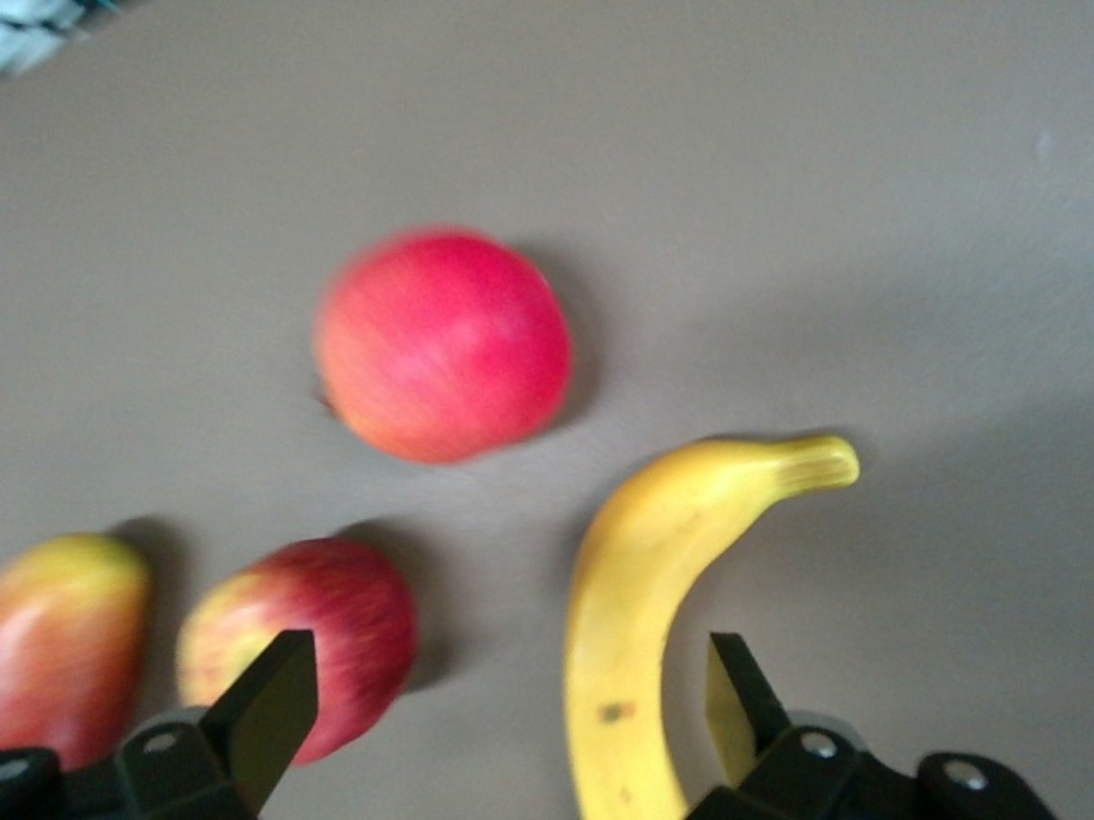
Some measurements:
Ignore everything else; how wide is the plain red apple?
7.1 centimetres.

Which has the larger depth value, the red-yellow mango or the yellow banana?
The red-yellow mango.

